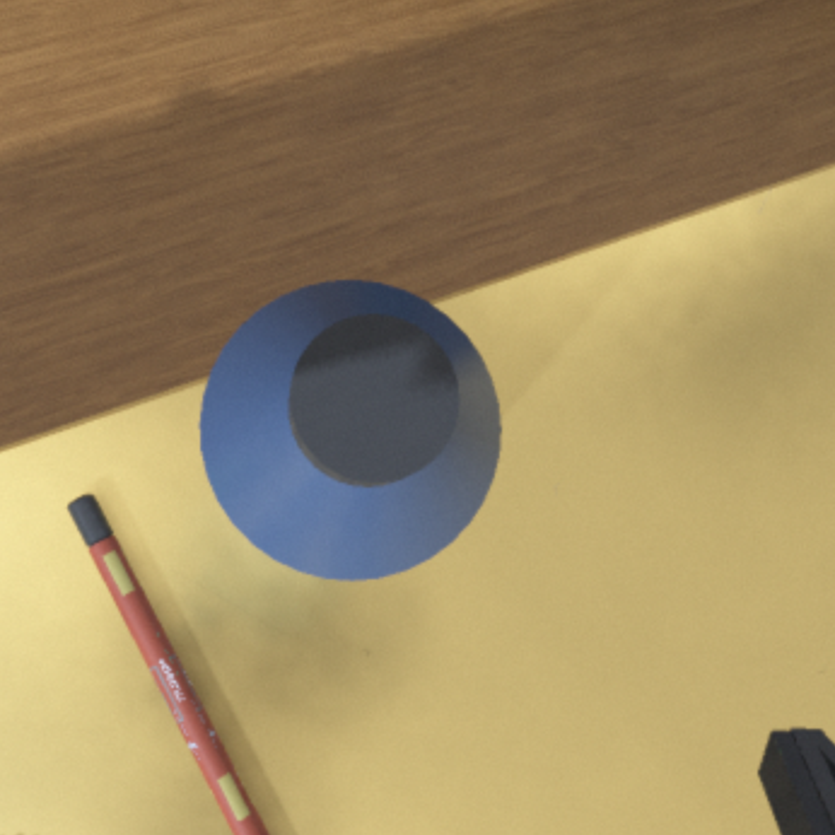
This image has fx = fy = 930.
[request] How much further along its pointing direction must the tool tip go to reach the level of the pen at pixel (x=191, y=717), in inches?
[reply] about 4.7 inches
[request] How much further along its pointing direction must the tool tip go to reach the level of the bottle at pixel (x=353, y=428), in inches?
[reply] about 2.7 inches
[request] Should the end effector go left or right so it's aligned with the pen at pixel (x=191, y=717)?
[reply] left
